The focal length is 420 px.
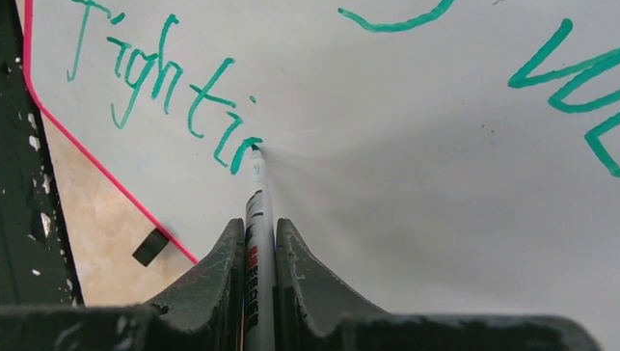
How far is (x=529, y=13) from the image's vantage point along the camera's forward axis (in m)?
0.12

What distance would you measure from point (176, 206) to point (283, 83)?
4.82 inches

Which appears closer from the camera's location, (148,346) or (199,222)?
(148,346)

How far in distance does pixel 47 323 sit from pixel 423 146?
13.7cm

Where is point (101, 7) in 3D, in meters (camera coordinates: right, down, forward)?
(-0.102, -0.083, 0.195)

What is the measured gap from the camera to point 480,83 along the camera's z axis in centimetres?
13.2

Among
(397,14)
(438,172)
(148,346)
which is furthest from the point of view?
(438,172)

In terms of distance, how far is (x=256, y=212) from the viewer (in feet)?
0.46

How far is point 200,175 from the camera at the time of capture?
0.22 m

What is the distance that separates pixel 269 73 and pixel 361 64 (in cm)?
4.0

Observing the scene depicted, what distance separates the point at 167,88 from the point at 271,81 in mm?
64

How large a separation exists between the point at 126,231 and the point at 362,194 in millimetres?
198

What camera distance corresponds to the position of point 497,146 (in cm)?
14.0

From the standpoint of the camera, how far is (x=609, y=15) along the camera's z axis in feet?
0.36

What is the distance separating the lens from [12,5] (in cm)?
29.4

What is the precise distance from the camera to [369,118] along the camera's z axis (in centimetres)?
15.6

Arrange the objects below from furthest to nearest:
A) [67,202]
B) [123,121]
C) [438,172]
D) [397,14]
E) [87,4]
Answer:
1. [67,202]
2. [123,121]
3. [87,4]
4. [438,172]
5. [397,14]

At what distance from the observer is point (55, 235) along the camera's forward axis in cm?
29.1

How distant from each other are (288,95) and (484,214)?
86 millimetres

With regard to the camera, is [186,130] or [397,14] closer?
[397,14]

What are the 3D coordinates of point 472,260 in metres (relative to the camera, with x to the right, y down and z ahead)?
(0.062, 0.033, 0.165)

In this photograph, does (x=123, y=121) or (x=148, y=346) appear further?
(x=123, y=121)

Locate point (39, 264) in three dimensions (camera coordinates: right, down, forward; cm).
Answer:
(-19.9, 6.6, 28.9)
